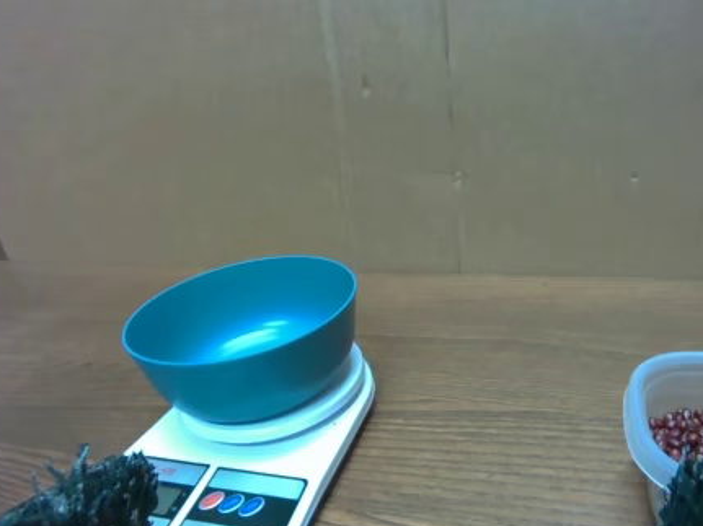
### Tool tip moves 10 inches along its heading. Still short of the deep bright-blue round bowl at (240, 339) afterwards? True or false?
True.

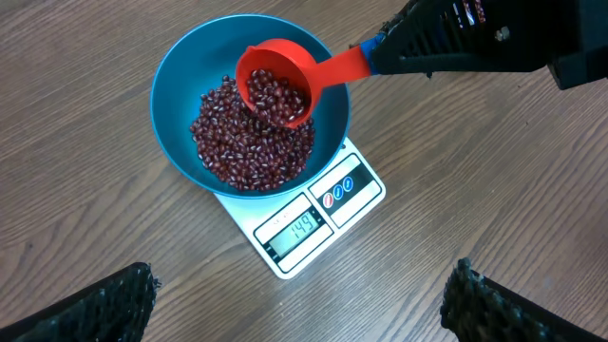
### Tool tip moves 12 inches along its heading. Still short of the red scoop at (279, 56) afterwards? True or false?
False.

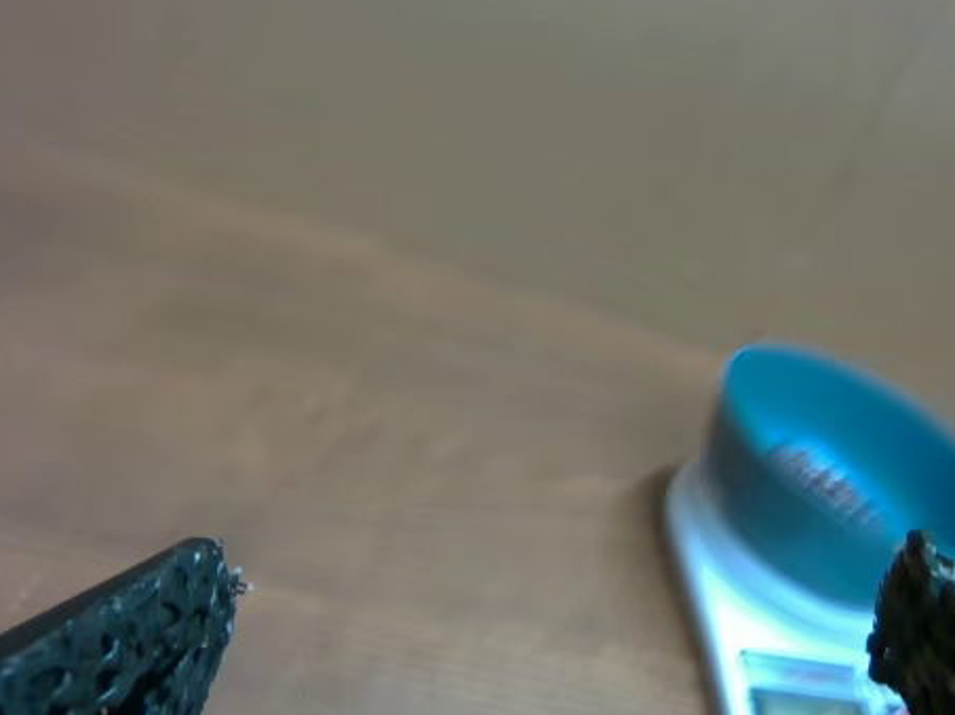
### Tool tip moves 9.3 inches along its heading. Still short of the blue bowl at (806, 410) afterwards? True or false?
True.

